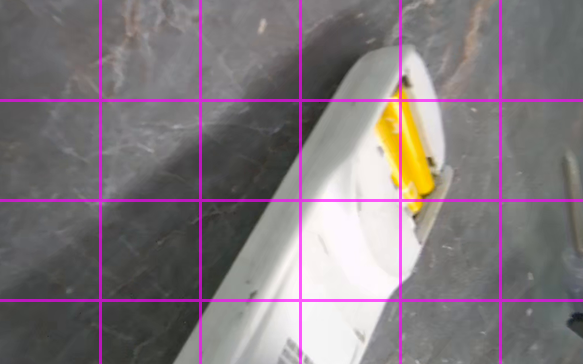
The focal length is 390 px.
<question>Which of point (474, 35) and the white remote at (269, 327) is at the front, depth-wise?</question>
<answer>The white remote at (269, 327)</answer>
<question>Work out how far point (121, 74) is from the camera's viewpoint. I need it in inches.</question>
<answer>Approx. 3.5 inches</answer>
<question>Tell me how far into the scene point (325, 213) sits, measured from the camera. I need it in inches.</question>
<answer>Approx. 4.0 inches</answer>
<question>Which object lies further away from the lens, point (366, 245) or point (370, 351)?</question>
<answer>Point (370, 351)</answer>
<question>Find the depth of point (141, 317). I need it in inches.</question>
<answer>Approx. 4.0 inches</answer>
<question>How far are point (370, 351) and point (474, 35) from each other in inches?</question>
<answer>Approx. 5.0 inches</answer>
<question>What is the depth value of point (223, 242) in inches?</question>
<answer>Approx. 4.6 inches</answer>
